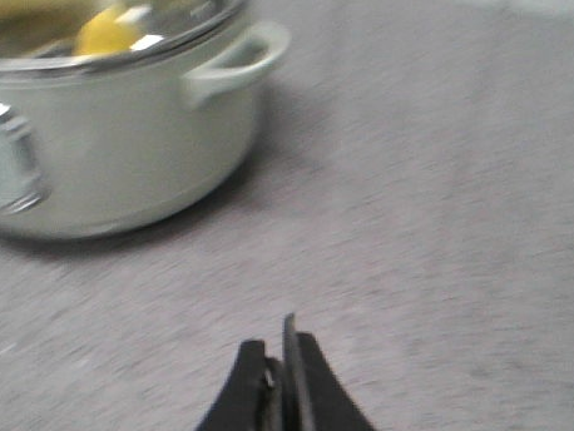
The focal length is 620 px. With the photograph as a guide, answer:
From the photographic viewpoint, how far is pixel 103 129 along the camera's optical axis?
1.167ft

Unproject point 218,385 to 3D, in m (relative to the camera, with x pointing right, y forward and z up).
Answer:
(-0.038, 0.347, -0.096)

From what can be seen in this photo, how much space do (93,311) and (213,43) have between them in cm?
18.2

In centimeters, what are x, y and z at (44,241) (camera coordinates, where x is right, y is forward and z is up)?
(-17.0, 42.9, -1.8)

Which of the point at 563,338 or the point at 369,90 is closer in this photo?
the point at 563,338

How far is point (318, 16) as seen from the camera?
0.685 m

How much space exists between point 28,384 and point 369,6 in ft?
1.775

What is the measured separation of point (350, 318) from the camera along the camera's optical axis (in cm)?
38.3

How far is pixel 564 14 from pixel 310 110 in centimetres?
33.8

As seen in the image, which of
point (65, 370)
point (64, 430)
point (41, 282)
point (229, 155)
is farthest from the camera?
point (229, 155)

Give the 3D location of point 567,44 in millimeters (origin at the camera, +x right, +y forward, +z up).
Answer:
(284, 640, 173)

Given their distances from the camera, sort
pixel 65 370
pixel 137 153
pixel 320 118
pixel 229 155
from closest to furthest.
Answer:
pixel 65 370, pixel 137 153, pixel 229 155, pixel 320 118

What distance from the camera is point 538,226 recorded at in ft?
1.458

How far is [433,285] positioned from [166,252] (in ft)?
0.590

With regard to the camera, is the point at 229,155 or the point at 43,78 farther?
the point at 229,155

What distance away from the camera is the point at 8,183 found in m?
0.359

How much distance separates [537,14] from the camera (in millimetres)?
690

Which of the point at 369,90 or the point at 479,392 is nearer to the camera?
the point at 479,392

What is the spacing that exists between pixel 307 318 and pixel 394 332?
5.3cm

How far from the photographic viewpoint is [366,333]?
374mm

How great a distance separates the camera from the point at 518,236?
1.433ft

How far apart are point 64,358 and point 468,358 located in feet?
0.770

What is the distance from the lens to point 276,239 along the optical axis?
433mm
